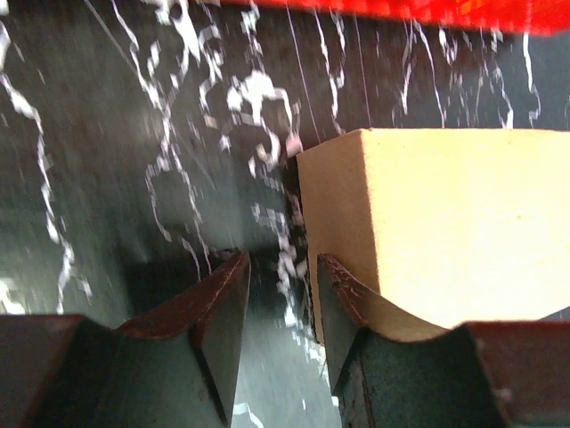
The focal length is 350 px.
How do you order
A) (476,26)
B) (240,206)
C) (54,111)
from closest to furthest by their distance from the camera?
(54,111)
(240,206)
(476,26)

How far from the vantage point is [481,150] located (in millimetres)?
151

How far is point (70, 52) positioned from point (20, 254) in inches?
2.91

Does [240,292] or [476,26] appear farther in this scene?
[476,26]

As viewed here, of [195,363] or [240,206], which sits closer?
[195,363]

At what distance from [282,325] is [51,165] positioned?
0.11 meters

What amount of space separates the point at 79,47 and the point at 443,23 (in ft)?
0.66

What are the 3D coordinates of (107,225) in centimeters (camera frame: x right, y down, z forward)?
(-6.7, 0.3, 12.9)

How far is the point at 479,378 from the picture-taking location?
32 mm

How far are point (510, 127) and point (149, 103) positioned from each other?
0.791 feet

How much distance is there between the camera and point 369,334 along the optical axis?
0.07m

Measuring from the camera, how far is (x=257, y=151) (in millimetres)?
157

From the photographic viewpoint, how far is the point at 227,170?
15.1cm

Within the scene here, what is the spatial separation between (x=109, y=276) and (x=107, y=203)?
0.090ft

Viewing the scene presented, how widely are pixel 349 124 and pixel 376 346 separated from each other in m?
0.14

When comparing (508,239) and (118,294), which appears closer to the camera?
(118,294)

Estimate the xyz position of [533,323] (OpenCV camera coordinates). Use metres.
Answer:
(0.024, 0.010, 0.033)

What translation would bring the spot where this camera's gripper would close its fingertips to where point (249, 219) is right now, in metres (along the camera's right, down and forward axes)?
(-0.014, -0.018, 0.006)

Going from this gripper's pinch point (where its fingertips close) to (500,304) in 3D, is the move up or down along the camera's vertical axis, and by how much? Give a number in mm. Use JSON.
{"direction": "down", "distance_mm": 21}

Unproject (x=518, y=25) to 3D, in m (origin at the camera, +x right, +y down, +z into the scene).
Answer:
(0.152, -0.125, 0.224)

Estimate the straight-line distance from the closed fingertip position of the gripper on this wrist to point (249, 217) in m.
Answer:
0.03

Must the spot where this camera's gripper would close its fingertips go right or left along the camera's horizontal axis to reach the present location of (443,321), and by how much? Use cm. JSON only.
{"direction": "right", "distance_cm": 6.6}

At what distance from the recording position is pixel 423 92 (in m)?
0.21

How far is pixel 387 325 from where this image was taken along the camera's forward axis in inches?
2.92

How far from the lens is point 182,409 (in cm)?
6.7

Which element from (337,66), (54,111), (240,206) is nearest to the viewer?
(54,111)

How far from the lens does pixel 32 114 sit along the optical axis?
11.9 centimetres
